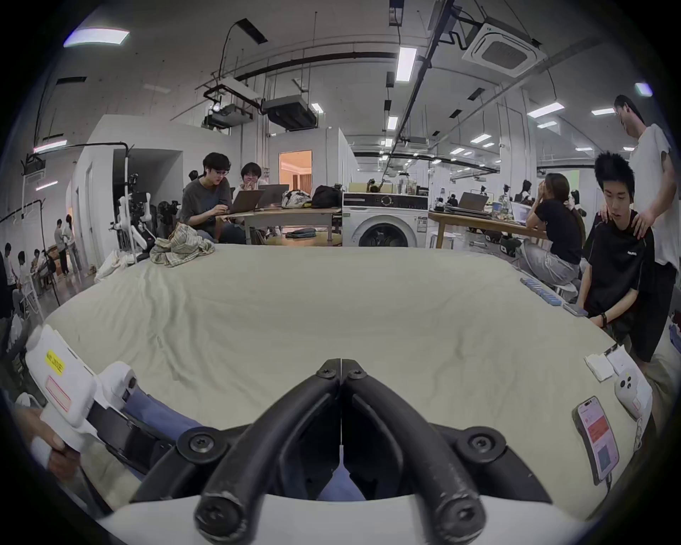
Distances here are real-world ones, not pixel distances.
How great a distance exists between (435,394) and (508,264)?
93.2 centimetres

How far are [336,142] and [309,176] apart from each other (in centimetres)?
134.5

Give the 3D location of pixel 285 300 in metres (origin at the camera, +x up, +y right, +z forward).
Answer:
(-0.066, -0.131, 0.465)

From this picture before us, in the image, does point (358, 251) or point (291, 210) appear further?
point (291, 210)

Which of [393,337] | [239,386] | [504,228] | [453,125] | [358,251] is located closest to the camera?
[239,386]

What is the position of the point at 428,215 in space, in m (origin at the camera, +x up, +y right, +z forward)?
(0.390, 0.599, 1.246)

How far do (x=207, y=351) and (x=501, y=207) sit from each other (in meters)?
1.999

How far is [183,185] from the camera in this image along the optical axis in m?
3.500

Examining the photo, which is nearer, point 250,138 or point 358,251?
point 358,251

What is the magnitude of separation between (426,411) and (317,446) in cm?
20.1

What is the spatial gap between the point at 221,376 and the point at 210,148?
6189mm

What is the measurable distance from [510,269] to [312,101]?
24.641ft

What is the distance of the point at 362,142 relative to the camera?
6551 millimetres

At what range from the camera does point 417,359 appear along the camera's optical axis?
11.23 inches

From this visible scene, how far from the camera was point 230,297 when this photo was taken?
0.469 metres

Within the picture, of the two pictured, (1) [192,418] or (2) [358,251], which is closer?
(1) [192,418]

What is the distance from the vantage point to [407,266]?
71.1 cm

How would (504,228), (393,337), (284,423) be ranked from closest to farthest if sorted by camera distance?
(284,423) < (393,337) < (504,228)

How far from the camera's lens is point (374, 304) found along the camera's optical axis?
0.453m

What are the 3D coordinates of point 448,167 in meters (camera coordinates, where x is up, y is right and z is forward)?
(3.873, 3.966, 6.099)

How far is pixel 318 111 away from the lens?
17.596 feet

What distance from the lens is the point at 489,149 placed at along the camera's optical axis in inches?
192.16

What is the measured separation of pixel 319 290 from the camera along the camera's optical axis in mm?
522
